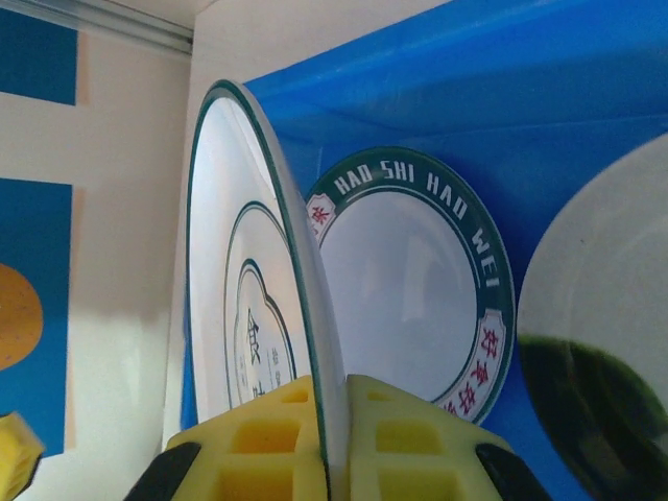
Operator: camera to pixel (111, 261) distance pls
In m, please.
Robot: Pixel (111, 261) sits 0.616 meters from the camera.
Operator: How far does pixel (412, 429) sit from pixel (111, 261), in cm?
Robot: The actual distance between pixel (111, 261) and pixel (412, 429) is close to 64.7 centimeters.
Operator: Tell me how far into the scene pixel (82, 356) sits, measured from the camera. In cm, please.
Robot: Pixel (82, 356) sits 61.5 centimeters from the camera.
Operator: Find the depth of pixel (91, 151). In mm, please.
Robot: Pixel (91, 151) lies at roughly 578 millimeters from the camera.
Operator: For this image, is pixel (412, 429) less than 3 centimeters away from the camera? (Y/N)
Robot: N
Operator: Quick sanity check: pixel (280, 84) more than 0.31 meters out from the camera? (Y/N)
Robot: N
